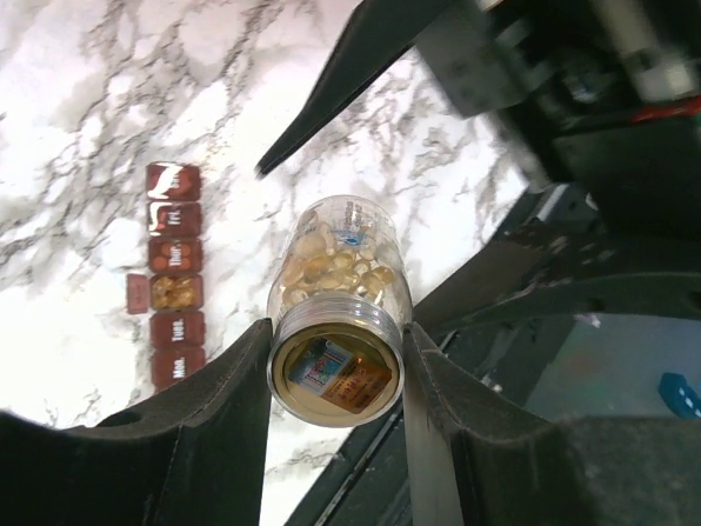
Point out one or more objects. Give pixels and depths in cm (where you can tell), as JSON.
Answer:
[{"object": "clear bottle", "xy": [333, 263]}, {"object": "container strip", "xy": [175, 280], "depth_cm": 35.9}]

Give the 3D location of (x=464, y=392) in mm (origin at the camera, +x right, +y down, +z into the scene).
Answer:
(22, 25, 87)

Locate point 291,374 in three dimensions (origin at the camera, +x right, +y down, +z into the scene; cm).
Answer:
(-1.7, 3.2, 13.0)

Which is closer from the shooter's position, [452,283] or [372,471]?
[452,283]

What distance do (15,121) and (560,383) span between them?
0.586 meters

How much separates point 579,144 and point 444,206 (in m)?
0.346

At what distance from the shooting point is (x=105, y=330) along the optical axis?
1.153 feet

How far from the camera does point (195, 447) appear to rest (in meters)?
0.072

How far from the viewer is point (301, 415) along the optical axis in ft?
0.449

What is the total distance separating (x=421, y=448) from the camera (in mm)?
98

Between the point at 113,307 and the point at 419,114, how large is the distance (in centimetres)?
34.2

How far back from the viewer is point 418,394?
0.338 feet

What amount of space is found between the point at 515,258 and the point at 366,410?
0.295ft

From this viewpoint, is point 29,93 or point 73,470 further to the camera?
point 29,93

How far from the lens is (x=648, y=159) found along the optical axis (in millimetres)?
126

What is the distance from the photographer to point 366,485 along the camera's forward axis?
0.433m

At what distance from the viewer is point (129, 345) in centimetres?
35.8

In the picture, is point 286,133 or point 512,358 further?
point 512,358
